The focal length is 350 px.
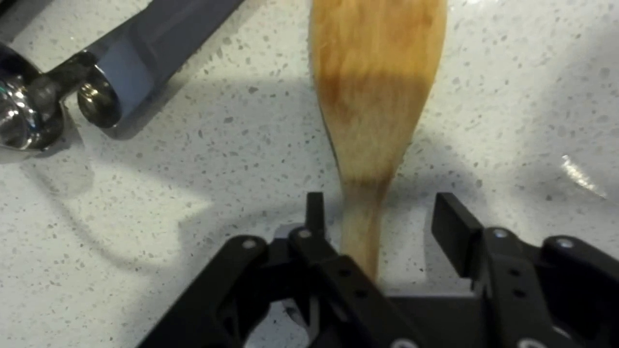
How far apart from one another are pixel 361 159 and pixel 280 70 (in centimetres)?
5.7

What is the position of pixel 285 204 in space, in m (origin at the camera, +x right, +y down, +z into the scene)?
(-0.014, 0.016, 0.191)

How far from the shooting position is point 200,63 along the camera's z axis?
172 millimetres

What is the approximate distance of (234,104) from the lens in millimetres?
177

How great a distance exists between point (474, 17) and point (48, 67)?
0.206 m

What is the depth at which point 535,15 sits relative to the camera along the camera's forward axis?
0.503 feet

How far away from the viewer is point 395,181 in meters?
0.182

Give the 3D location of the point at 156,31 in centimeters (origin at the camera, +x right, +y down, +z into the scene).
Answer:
(-7.1, -6.6, 16.3)

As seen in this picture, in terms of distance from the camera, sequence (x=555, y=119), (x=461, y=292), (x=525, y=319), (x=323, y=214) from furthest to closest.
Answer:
1. (x=461, y=292)
2. (x=555, y=119)
3. (x=323, y=214)
4. (x=525, y=319)

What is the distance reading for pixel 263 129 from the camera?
180 millimetres

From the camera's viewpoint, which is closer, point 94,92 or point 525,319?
point 525,319

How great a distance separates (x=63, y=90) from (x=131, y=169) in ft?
0.160

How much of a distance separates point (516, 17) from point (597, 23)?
34 millimetres

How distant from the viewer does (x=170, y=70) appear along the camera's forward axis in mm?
171

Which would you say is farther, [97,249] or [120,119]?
[97,249]

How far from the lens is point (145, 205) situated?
7.82 inches

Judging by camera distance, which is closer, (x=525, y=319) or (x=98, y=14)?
(x=525, y=319)

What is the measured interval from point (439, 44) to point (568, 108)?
68 mm

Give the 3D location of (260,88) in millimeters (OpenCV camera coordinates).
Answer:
(-25, -43, 173)

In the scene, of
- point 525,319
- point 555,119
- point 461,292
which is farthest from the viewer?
point 461,292

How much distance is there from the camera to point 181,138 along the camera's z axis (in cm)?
18.5

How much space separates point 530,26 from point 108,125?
202mm

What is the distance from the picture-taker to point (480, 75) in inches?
6.40
